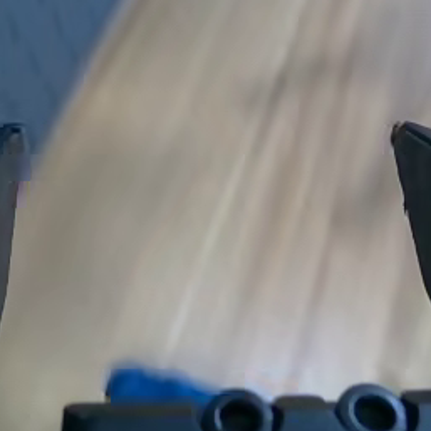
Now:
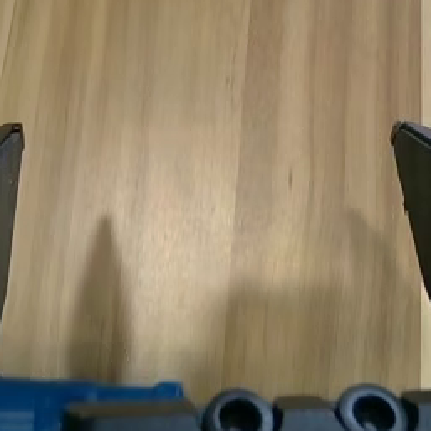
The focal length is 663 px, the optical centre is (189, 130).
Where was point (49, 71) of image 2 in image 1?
[275, 191]
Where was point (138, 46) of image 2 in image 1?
[343, 186]
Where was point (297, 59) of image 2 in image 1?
out of view
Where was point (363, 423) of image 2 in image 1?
on the gripper
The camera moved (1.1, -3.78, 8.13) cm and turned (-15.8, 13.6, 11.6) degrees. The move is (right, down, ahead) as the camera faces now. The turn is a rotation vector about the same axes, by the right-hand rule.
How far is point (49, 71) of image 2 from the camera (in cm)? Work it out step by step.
Match in image 1: (275, 191)
Lens distortion: small
Without the rotation = (275, 191) rotated by (15.8, -13.6, -11.6) degrees = (109, 4)
Parallax in y = 4 - 71 = -67 px
Pixels from centre = 4 - 130 = -126 px
Depth = (focal length * move down - pixels from centre * move ahead) / parallax = (663 * (-3.78) - (-126) * 8.13) / (-67) = (-2506.14 - (-1024.38)) / (-67) = -1481.76 / (-67) = 22.1 cm
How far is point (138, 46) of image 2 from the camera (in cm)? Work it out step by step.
Match in image 1: (343, 186)
Lens distortion: small
Without the rotation = (343, 186) rotated by (15.8, -13.6, -11.6) degrees = (174, -13)
Parallax in y = -13 - 46 = -59 px
Pixels from centre = -13 - 130 = -143 px
Depth = (focal length * move down - pixels from centre * move ahead) / parallax = (663 * (-3.78) - (-143) * 8.13) / (-59) = (-2506.14 - (-1162.59)) / (-59) = -1343.55 / (-59) = 22.8 cm
